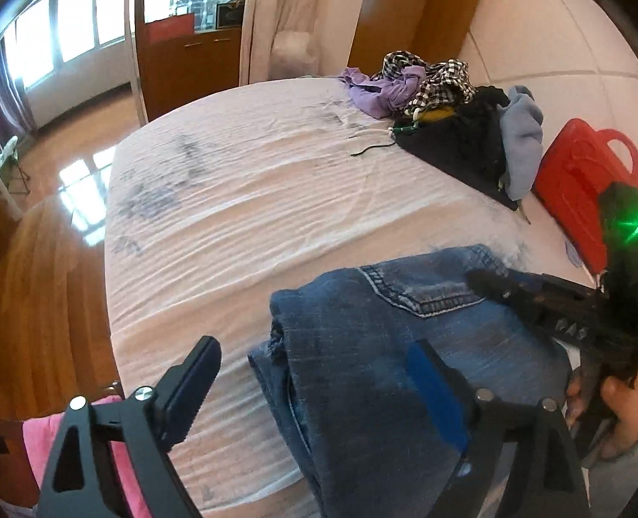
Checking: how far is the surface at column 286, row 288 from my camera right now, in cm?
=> 21.4 cm
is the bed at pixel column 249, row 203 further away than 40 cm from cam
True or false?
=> false
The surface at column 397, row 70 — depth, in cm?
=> 39.9 cm
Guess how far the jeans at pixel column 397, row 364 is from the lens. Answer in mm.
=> 133 mm
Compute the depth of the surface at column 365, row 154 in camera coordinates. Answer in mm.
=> 352 mm
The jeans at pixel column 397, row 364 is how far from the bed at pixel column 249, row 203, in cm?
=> 21.0 cm
